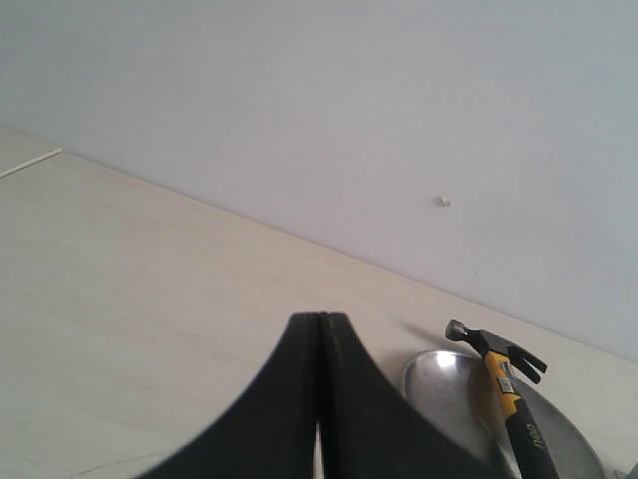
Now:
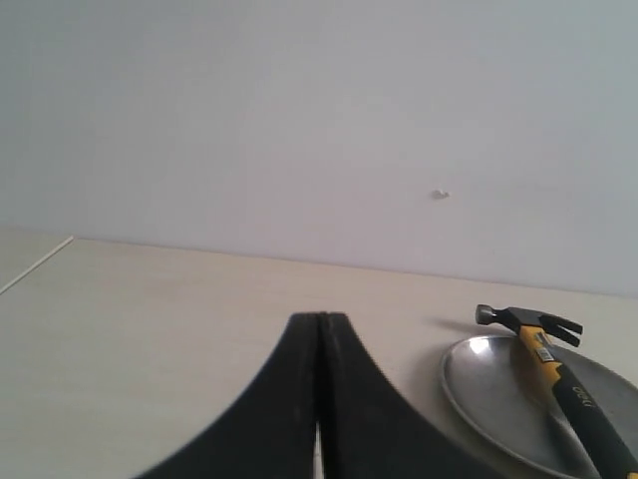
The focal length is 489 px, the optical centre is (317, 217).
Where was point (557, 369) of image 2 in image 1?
[515, 402]
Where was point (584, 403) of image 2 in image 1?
[535, 443]
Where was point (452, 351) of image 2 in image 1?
[417, 359]
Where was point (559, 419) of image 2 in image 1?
[504, 450]
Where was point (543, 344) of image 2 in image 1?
[506, 374]
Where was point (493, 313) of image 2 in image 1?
[465, 332]
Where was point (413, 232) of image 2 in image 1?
[405, 232]
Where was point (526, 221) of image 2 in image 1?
[518, 250]
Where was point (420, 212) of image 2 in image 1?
[418, 214]
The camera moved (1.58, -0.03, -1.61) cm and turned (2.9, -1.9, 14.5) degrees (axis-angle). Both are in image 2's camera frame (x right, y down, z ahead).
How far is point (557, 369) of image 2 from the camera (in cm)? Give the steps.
In image 1: (515, 402)
Lens distortion: small
Corrected for the turn = (515, 402) rotated by (-2.9, 1.9, -14.5) degrees = (583, 374)
Shift in x = 583 - 557 = 26 px
Pixels from centre = 583 - 317 = 266 px
Depth = (focal length × move right - pixels from centre × move ahead) / shift = (489 × 1.58 - 266 × (-1.61)) / 26 = (772.62 - (-428.26)) / 26 = 1200.88 / 26 = 46.2 cm
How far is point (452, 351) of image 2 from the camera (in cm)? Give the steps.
In image 1: (417, 359)
Lens distortion: small
Corrected for the turn = (417, 359) rotated by (-2.9, 1.9, -14.5) degrees = (472, 355)
Shift in x = 472 - 452 = 20 px
Pixels from centre = 472 - 317 = 155 px
Depth = (focal length × move right - pixels from centre × move ahead) / shift = (489 × 1.58 - 155 × (-1.61)) / 20 = (772.62 - (-249.55)) / 20 = 1022.17 / 20 = 51.1 cm
